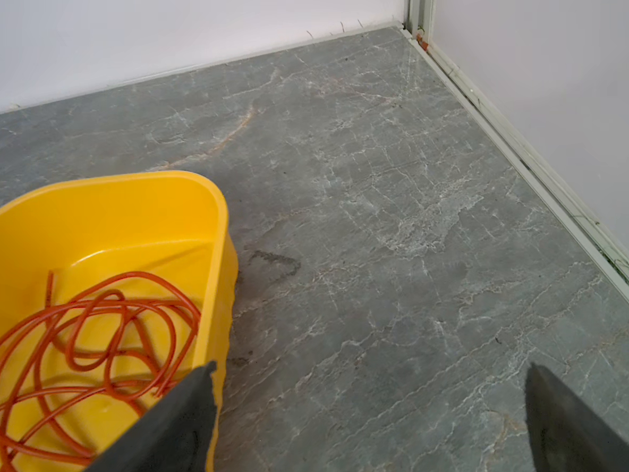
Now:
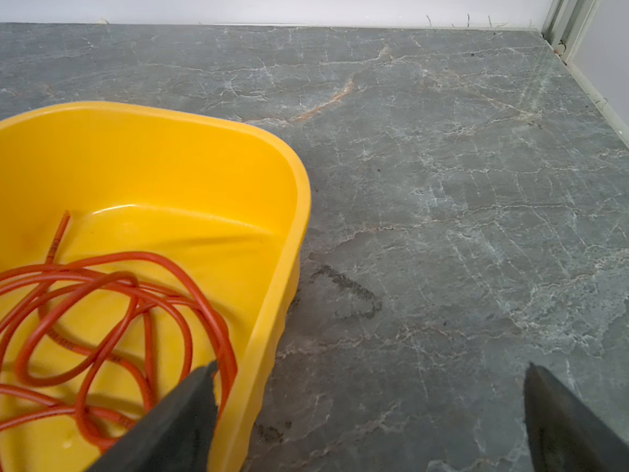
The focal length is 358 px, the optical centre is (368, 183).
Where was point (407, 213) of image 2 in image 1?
[309, 198]
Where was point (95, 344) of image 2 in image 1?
[103, 349]
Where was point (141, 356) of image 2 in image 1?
[140, 346]
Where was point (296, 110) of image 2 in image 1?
[211, 143]
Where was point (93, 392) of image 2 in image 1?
[113, 376]
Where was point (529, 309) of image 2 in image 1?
[398, 236]
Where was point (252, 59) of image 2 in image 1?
[165, 108]
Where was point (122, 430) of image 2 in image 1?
[142, 390]
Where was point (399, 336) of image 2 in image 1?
[314, 279]
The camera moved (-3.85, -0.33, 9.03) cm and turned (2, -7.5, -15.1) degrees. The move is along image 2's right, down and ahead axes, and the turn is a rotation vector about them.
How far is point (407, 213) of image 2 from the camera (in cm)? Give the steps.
Match in image 1: (309, 198)
Lens distortion: small
Corrected for the turn = (309, 198) rotated by (-2, 7.5, 15.1) degrees = (352, 201)
Disparity in x = 352 - 407 = -55 px
Pixels from centre = 352 - 368 = -16 px
Depth = (focal length * move right - pixels from centre * move ahead) / disparity = (358 * (-3.85) - (-16) * 9.03) / (-55) = (-1378.3 - (-144.48)) / (-55) = -1233.82 / (-55) = 22.4 cm
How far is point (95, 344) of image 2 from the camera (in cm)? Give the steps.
Match in image 1: (103, 349)
Lens distortion: small, but non-square pixels can throw off triangulation
Depth by eye ≈ 16.6 cm
